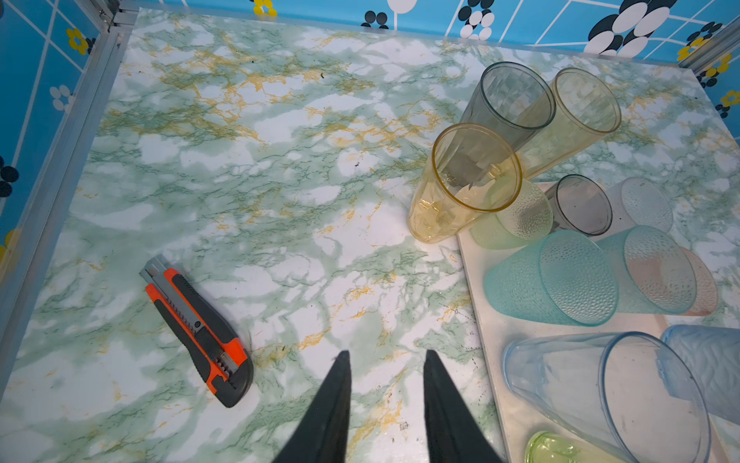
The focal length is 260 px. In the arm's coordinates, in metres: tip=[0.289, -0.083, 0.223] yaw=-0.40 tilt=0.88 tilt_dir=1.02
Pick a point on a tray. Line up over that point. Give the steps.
Tray: at (499, 328)
Spot straight below the gripper: (350, 344)
Offset right in the image ≈ 0.180 m
Offset up in the image ≈ 0.013 m
Image right, in the arm's axes = (cos(yaw), sin(yaw)) = (cos(-0.40), sin(-0.40)) = (0.921, -0.389)
Image up, in the arm's axes = (-sin(yaw), cos(yaw)) = (0.389, 0.921)
Move = offset right × image right + offset up × image up = 0.180 × (0.921, -0.389) + 0.013 × (0.389, 0.921) = (0.171, -0.058) m
Target = tip + move = (0.289, -0.083) + (0.171, -0.058) = (0.460, -0.141) m
Length of the move = √(0.171² + (-0.058)²) = 0.181 m
Lined up before the move (within 0.02 m)? 0.181 ≥ 0.02, so no
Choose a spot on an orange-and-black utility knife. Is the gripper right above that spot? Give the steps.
Orange-and-black utility knife: at (222, 360)
Spot straight below the gripper: (350, 344)
Offset right in the image ≈ -0.127 m
Offset up in the image ≈ -0.011 m
Image right, in the arm's axes = (cos(yaw), sin(yaw)) = (cos(-0.40), sin(-0.40)) = (0.921, -0.389)
Image up, in the arm's axes = (-sin(yaw), cos(yaw)) = (0.389, 0.921)
Move = offset right × image right + offset up × image up = -0.127 × (0.921, -0.389) + (-0.011) × (0.389, 0.921) = (-0.121, 0.039) m
Target = tip + move = (0.289, -0.083) + (-0.121, 0.039) = (0.168, -0.044) m
Length of the move = √((-0.121)² + 0.039²) = 0.127 m
Lined up (within 0.02 m)? 0.127 ≥ 0.02, so no
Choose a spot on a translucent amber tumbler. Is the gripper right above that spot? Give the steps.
Translucent amber tumbler: at (484, 166)
Spot straight below the gripper: (350, 344)
Offset right in the image ≈ 0.125 m
Offset up in the image ≈ 0.158 m
Image right, in the arm's axes = (cos(yaw), sin(yaw)) = (cos(-0.40), sin(-0.40)) = (0.921, -0.389)
Image up, in the arm's axes = (-sin(yaw), cos(yaw)) = (0.389, 0.921)
Move = offset right × image right + offset up × image up = 0.125 × (0.921, -0.389) + 0.158 × (0.389, 0.921) = (0.177, 0.097) m
Target = tip + move = (0.289, -0.083) + (0.177, 0.097) = (0.466, 0.014) m
Length of the move = √(0.177² + 0.097²) = 0.202 m
Lined up (within 0.02 m)? 0.202 ≥ 0.02, so no
